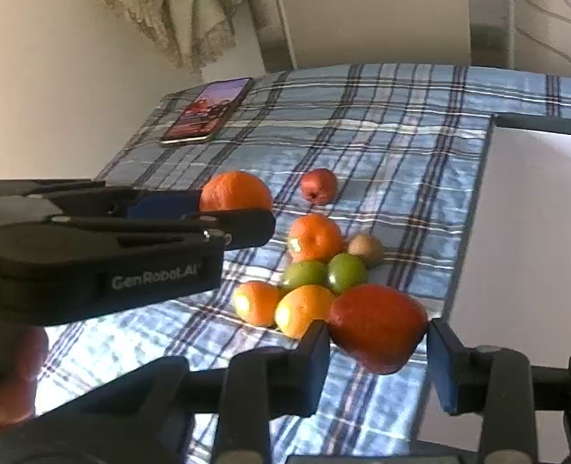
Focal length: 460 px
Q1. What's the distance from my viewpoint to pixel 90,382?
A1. 291 millimeters.

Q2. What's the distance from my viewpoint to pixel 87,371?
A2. 300 millimeters.

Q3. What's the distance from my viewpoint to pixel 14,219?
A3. 143 millimeters.

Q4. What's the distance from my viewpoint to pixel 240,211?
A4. 204 millimeters.

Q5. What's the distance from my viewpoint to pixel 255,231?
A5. 203 millimeters.

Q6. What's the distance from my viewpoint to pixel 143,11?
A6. 558 millimeters.

